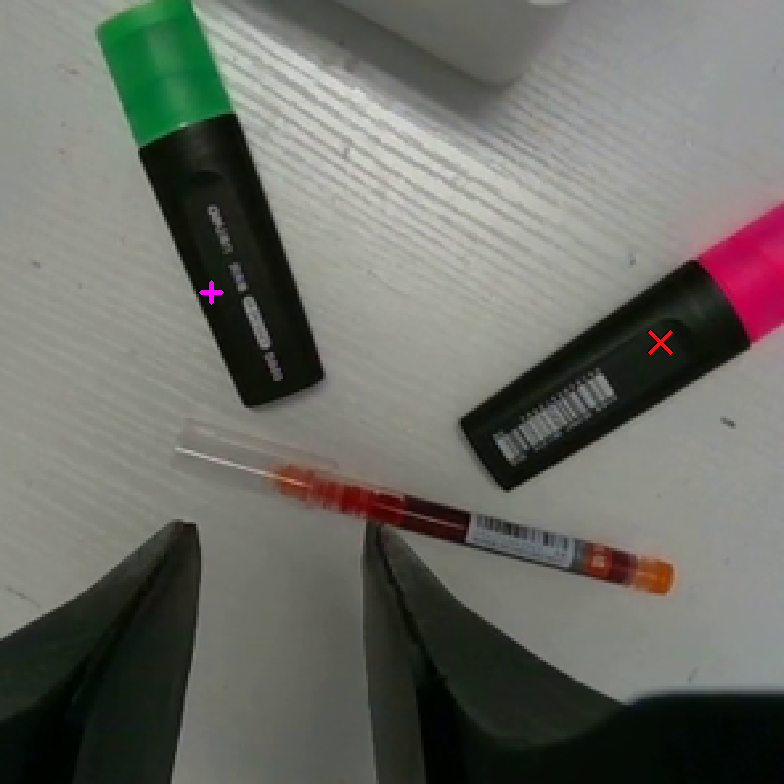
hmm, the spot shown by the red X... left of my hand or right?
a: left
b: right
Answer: b: right
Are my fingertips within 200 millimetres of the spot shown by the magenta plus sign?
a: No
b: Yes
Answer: b: Yes
